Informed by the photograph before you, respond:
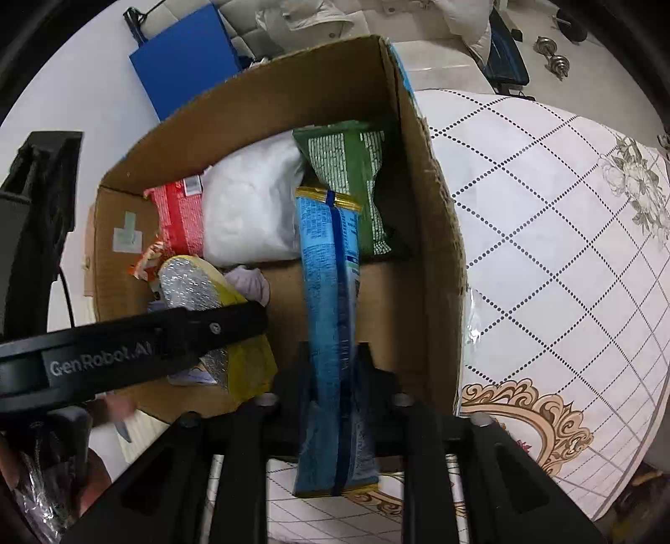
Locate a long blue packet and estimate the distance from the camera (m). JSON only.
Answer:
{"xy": [331, 293], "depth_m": 0.123}

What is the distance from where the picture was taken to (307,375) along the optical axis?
0.094 meters

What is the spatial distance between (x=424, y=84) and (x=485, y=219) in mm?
499

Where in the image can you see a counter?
(565, 251)

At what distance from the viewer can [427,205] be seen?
129 millimetres

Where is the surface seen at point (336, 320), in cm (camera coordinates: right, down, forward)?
(0.2, 1.7, 11.8)

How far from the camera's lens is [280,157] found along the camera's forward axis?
0.181 m

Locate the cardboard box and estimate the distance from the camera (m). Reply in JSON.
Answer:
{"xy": [435, 234], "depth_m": 0.126}

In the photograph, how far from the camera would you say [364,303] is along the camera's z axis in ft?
0.701

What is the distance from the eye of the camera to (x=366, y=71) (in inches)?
5.19

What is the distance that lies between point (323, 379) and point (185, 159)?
244mm

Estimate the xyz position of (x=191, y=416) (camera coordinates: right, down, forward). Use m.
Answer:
(-0.045, 0.043, 0.066)

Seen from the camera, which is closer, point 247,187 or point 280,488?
point 247,187

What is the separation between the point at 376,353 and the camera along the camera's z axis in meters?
0.212

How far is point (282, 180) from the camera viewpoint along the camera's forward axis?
18.3 cm

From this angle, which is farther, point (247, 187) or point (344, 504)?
point (344, 504)

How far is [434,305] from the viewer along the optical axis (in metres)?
0.156

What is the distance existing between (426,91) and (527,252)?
0.594ft

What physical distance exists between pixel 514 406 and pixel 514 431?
3.4 centimetres

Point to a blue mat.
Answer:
[184, 62]
